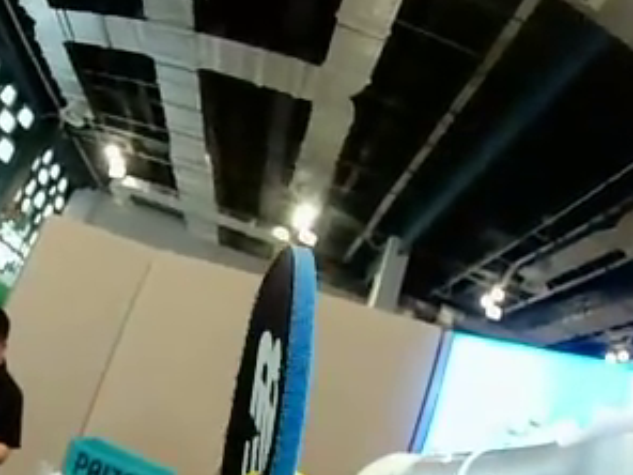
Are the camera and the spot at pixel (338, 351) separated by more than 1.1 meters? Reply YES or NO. YES
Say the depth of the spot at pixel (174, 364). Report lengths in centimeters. 203.4 centimeters
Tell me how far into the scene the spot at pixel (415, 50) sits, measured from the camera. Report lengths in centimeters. 454.0 centimeters
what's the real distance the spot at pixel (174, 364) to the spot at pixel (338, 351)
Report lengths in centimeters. 79.4 centimeters
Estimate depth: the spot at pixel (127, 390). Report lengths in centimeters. 195.0 centimeters
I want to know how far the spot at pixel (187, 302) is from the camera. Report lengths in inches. 86.5 inches
